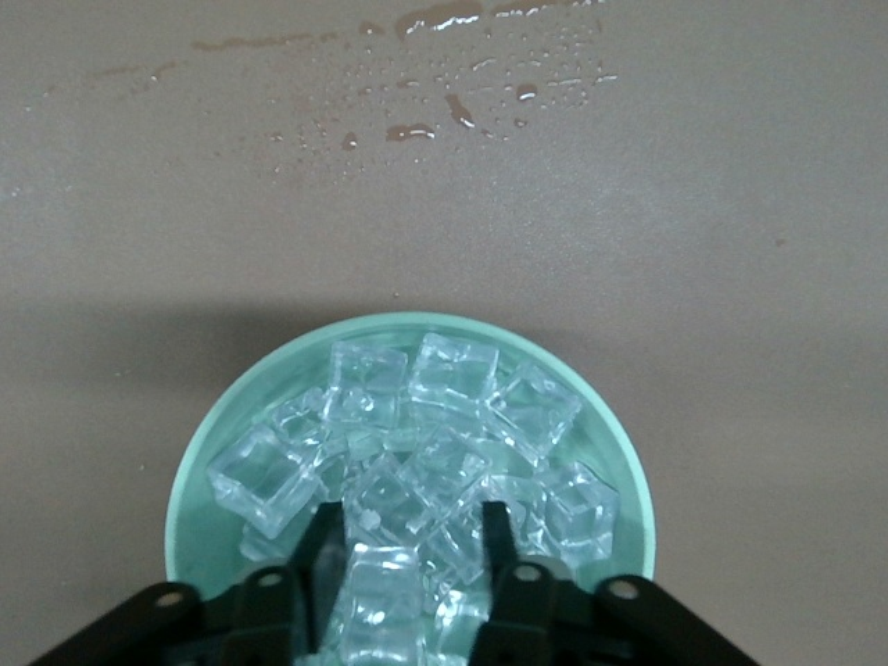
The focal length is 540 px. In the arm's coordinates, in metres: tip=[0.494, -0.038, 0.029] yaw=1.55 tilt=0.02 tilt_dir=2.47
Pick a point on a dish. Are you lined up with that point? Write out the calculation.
Dish: at (207, 458)
Where the gripper would land: (413, 516)
Offset right in the picture ≈ -0.058 m
Offset up in the picture ≈ 0.026 m
Picture right, in the arm's axes = (cos(yaw), sin(yaw)) = (cos(1.55), sin(1.55)) = (0.021, 1.000)
Picture up, in the arm's axes = (-sin(yaw), cos(yaw)) = (-1.000, 0.021)
Move = offset right × picture right + offset up × picture up = -0.058 × (0.021, 1.000) + 0.026 × (-1.000, 0.021) = (-0.027, -0.057) m
Target = tip + move = (0.494, -0.038) + (-0.027, -0.057) = (0.467, -0.095) m
Length of the move = √((-0.027)² + (-0.057)²) = 0.063 m
Lined up (within 0.02 m)? 0.063 ≥ 0.02, so no
